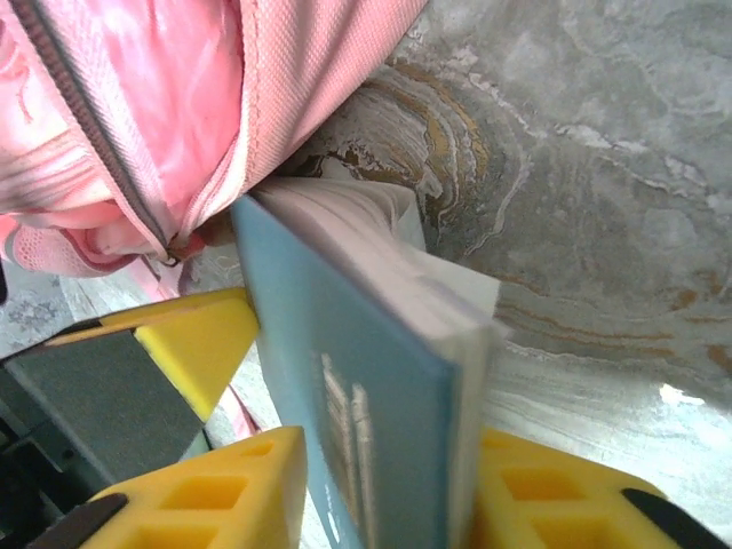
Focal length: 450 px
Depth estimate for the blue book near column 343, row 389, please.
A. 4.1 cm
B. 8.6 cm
B.
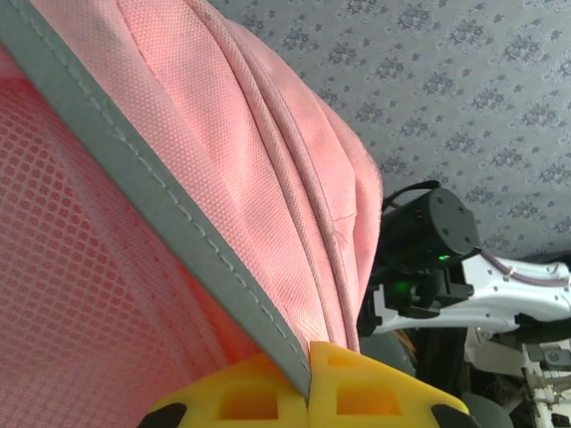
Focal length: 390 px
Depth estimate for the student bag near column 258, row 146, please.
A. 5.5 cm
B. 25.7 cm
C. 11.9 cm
C.
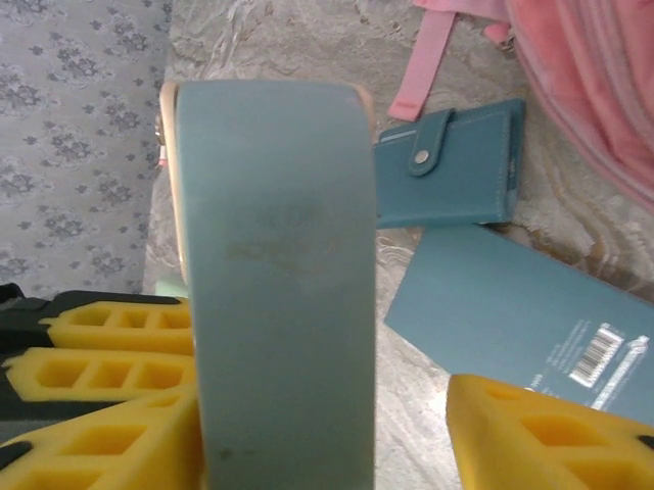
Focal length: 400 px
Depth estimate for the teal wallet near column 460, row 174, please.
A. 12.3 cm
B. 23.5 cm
B.
